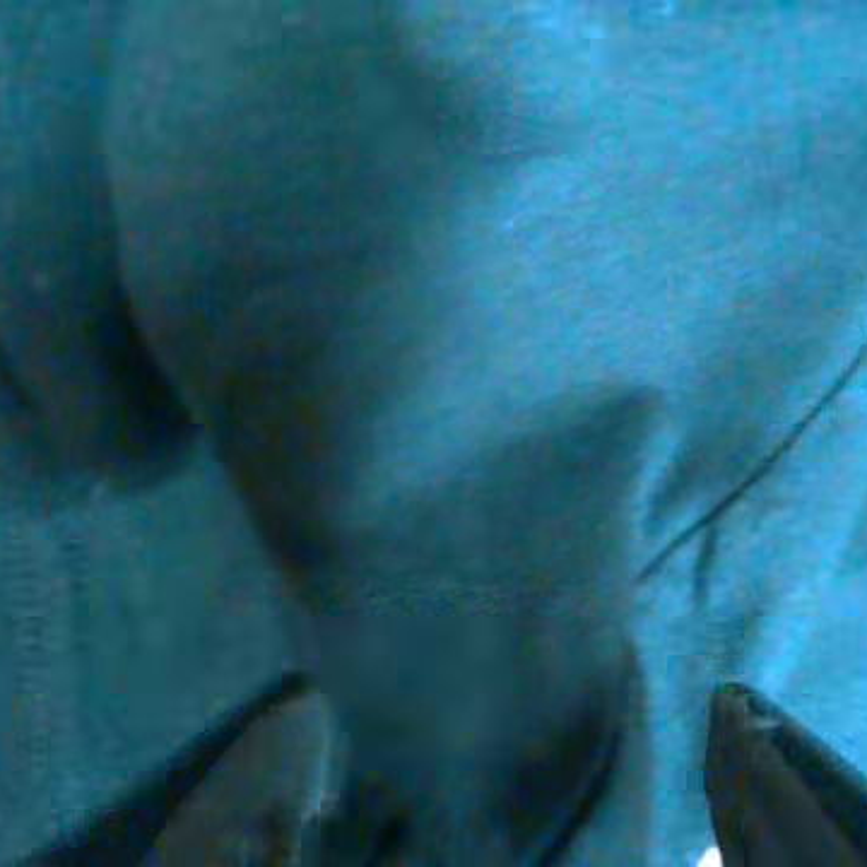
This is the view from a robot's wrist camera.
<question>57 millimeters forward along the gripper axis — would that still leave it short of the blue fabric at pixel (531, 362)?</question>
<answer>no</answer>
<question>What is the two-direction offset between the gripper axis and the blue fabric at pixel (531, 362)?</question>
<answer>right by 3 millimeters and up by 28 millimeters</answer>
